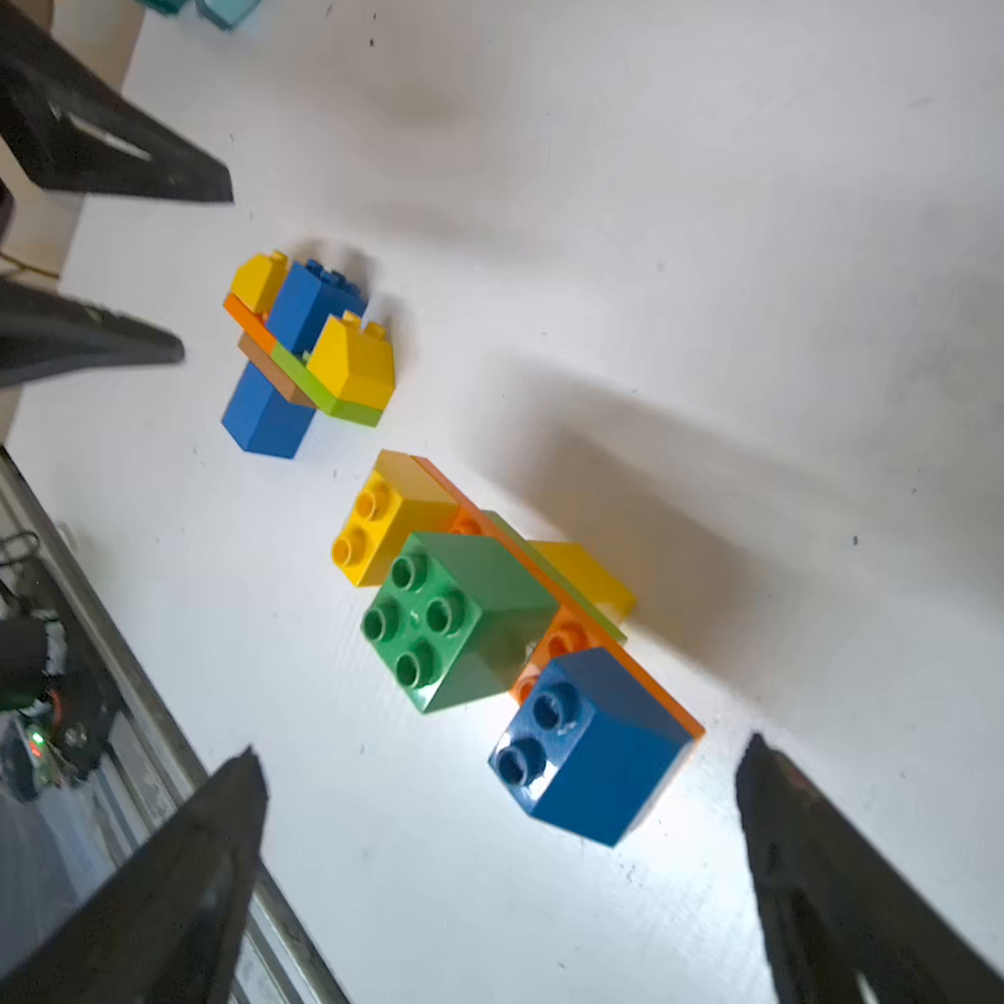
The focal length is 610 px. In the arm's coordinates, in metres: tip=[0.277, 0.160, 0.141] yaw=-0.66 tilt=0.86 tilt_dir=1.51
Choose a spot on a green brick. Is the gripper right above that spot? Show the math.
Green brick: pixel (456, 621)
Where the gripper would land: (624, 730)
Gap right in the image ≈ -0.036 m
Gap up in the image ≈ 0.022 m
Image right, in the arm's axes = (cos(yaw), sin(yaw)) = (cos(-0.66), sin(-0.66)) = (0.790, -0.613)
Image up, in the arm's axes = (-sin(yaw), cos(yaw)) = (0.613, 0.790)
Move = gap right × image right + gap up × image up = -0.036 × (0.790, -0.613) + 0.022 × (0.613, 0.790) = (-0.015, 0.039) m
New position = tip + move = (0.277, 0.160) + (-0.015, 0.039) = (0.262, 0.199) m
Distance to move = √((-0.015)² + 0.039²) = 0.042 m
Lined up (within 0.02 m)? 0.042 ≥ 0.02, so no
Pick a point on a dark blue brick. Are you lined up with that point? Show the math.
Dark blue brick: pixel (316, 293)
Where the gripper would land: (624, 730)
Gap right in the image ≈ -0.176 m
Gap up in the image ≈ 0.166 m
Image right, in the arm's axes = (cos(yaw), sin(yaw)) = (cos(-0.66), sin(-0.66)) = (0.790, -0.613)
Image up, in the arm's axes = (-sin(yaw), cos(yaw)) = (0.613, 0.790)
Move = gap right × image right + gap up × image up = -0.176 × (0.790, -0.613) + 0.166 × (0.613, 0.790) = (-0.037, 0.239) m
New position = tip + move = (0.277, 0.160) + (-0.037, 0.239) = (0.240, 0.399) m
Distance to move = √((-0.037)² + 0.239²) = 0.242 m
Lined up (within 0.02 m)? 0.242 ≥ 0.02, so no
